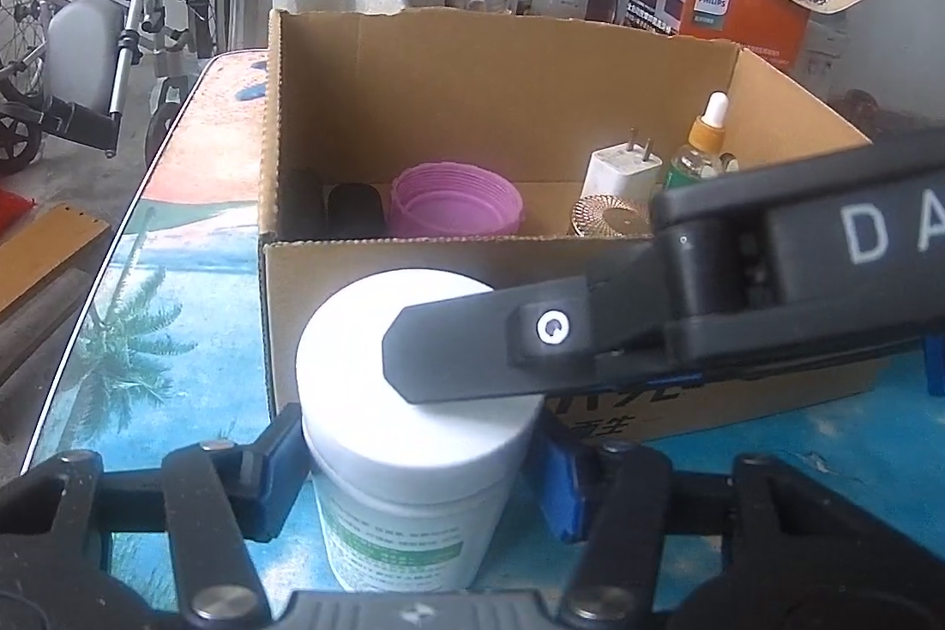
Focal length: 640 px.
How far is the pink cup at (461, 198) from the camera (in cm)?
35.4
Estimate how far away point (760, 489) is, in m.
0.08
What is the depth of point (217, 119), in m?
0.46
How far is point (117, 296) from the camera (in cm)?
30.2
